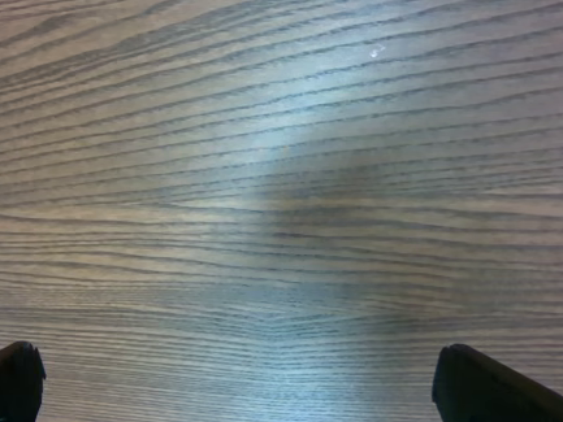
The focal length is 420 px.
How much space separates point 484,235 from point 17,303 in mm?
311

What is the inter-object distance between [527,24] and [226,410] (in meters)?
0.288

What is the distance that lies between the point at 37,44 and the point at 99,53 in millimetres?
44

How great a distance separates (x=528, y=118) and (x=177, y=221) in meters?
0.204

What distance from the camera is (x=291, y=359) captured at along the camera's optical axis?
27.2 cm

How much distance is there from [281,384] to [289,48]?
20.9 cm

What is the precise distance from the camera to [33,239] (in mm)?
276

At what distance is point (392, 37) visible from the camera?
0.231m

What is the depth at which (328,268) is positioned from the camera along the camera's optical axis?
10.17 inches

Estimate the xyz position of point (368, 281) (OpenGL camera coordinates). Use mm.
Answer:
(51, -42, -257)

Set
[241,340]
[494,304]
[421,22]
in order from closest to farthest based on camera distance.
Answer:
[421,22], [494,304], [241,340]

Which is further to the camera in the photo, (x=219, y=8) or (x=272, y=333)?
(x=272, y=333)

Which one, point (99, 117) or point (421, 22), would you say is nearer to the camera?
point (421, 22)

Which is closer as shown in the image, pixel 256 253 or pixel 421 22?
pixel 421 22

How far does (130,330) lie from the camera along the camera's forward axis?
0.923ft

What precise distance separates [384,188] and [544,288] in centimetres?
10.3

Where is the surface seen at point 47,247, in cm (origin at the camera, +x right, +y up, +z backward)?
(-16.2, -2.5, -27.6)

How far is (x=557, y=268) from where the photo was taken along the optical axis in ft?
0.804

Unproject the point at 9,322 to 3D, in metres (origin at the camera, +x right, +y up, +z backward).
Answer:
(-0.201, -0.083, -0.291)

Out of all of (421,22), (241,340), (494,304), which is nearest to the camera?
(421,22)

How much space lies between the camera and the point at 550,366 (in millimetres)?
256

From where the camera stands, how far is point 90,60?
9.82 inches

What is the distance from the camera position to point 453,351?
93 millimetres
